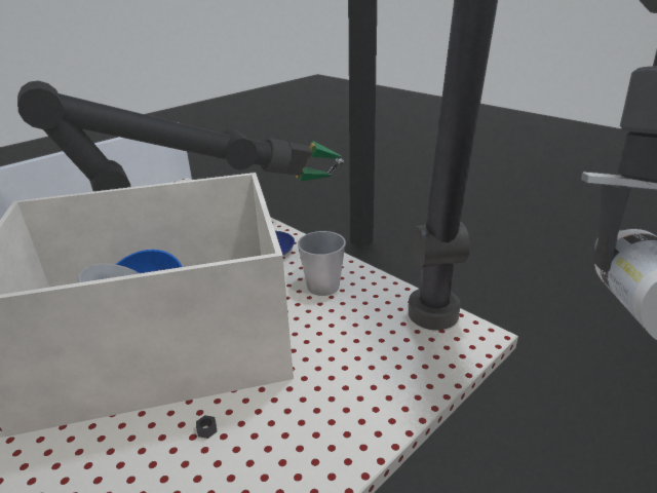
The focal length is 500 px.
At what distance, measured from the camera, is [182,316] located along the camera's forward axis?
25.83 inches

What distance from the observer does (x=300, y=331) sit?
85.5cm

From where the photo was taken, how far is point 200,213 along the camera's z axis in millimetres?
904

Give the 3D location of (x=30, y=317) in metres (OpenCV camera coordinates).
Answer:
(-0.361, 0.086, 0.604)

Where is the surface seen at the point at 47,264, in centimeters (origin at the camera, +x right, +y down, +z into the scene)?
(-49.6, 3.2, 88.1)

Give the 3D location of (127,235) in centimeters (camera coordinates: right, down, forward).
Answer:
(-35.9, -1.9, 89.1)

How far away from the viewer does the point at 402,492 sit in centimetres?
150.5

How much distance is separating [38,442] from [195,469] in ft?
0.749

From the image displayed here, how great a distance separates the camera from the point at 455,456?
1607 millimetres

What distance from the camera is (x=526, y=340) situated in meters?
2.073

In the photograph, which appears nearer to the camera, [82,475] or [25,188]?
[82,475]

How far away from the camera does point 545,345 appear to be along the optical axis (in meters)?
2.042

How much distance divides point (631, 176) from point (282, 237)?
2.698 feet

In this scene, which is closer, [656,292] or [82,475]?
[656,292]

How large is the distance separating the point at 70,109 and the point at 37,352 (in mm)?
445

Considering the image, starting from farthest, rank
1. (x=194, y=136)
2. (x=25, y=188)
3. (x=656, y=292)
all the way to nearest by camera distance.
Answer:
(x=25, y=188) → (x=194, y=136) → (x=656, y=292)

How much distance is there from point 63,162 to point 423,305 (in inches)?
36.97

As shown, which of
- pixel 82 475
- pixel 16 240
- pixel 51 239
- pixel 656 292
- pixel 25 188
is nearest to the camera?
pixel 656 292

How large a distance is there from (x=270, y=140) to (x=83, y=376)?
2.031 ft

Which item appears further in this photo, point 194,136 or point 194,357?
point 194,136

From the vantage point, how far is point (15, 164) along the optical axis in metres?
1.151

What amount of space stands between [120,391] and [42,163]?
0.744m

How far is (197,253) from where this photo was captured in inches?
37.07
